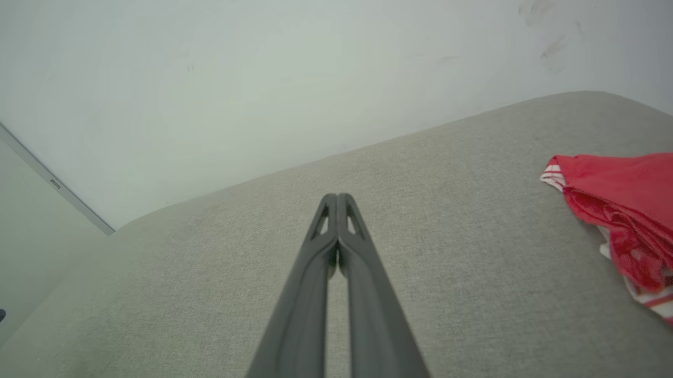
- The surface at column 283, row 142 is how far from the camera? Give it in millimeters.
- 681 mm
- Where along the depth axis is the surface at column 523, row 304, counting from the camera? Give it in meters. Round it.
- 0.18 m
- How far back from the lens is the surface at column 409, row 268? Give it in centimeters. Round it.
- 23 cm
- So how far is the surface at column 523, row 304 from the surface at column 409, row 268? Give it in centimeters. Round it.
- 9 cm
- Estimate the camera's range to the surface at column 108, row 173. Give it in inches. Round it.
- 32 in
